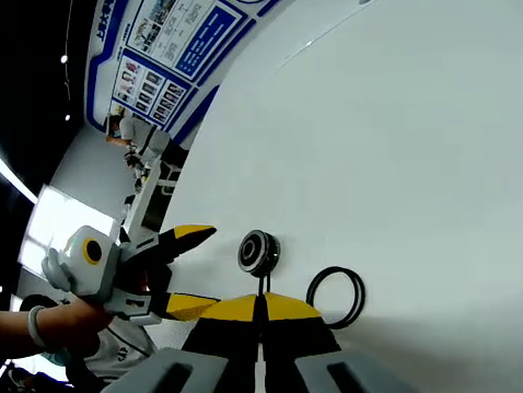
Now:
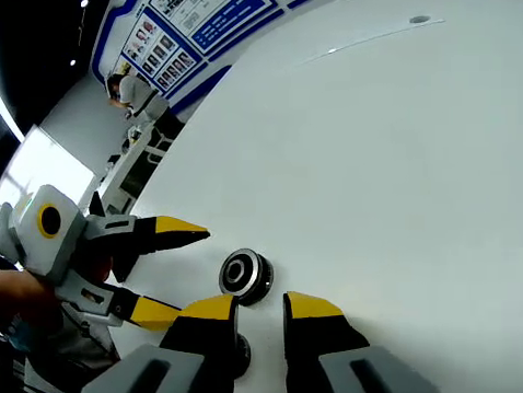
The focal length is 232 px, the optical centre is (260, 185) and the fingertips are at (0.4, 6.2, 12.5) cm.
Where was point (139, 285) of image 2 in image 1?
[170, 286]
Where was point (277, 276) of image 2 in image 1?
[284, 247]
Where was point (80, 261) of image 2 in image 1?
[120, 280]
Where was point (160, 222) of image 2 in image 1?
[177, 230]
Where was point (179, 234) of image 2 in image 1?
[194, 235]
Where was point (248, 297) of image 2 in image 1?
[260, 269]
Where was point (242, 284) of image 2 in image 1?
[254, 258]
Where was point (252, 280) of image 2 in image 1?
[261, 254]
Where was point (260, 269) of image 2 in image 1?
[267, 245]
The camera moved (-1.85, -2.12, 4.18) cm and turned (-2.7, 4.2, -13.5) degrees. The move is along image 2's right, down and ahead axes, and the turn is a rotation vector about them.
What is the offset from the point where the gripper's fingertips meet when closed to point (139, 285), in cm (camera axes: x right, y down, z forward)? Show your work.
Same point in image 1: (170, 286)
Lens distortion: too large to triangulate
Depth by eye ≈ 29.4 cm
Right of the camera ≈ -18.3 cm
Down from the camera ≈ 15.1 cm
From the fingertips = (right, down, depth) - fingertips = (-18.3, 15.1, 29.4) - (0.4, 6.2, 12.5) = (-18.7, 8.9, 16.9) cm
Between the fingers? no
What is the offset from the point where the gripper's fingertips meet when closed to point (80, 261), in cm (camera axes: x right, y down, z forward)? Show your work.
Same point in image 1: (120, 280)
Lens distortion: too large to triangulate
Depth by eye ≈ 15.4 cm
Right of the camera ≈ -16.2 cm
Down from the camera ≈ 6.8 cm
From the fingertips = (right, down, depth) - fingertips = (-16.2, 6.8, 15.4) - (0.4, 6.2, 12.5) = (-16.6, 0.6, 2.9) cm
Between the fingers? no
